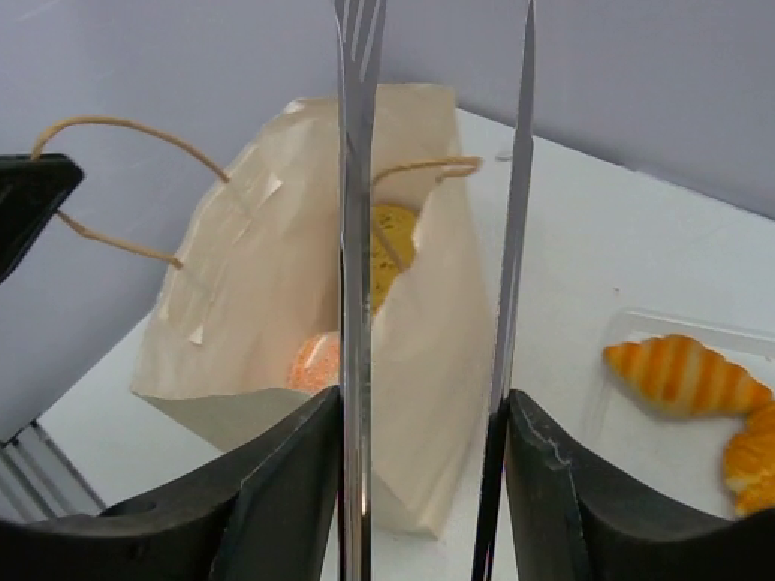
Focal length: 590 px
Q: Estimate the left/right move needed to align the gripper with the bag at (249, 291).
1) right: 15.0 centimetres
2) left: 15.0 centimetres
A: 2
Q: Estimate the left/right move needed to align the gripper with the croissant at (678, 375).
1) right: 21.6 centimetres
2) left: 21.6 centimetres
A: 1
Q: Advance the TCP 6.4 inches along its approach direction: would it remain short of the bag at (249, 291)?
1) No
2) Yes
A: 2
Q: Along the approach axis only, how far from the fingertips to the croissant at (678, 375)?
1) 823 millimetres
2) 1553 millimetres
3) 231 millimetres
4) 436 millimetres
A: 3
